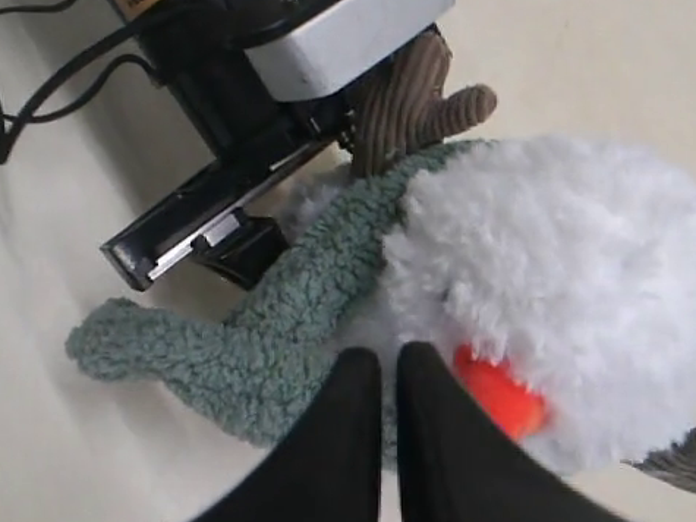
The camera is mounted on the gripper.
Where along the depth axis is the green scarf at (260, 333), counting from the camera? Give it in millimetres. ~237 millimetres
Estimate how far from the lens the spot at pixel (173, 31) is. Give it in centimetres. ~24.6 centimetres
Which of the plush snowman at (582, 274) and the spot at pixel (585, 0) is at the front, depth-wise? the plush snowman at (582, 274)
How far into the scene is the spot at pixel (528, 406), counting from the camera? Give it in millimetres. ~190 millimetres
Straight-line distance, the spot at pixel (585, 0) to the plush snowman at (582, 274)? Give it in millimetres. ~368 millimetres
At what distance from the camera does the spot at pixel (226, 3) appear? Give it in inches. ~9.5 inches
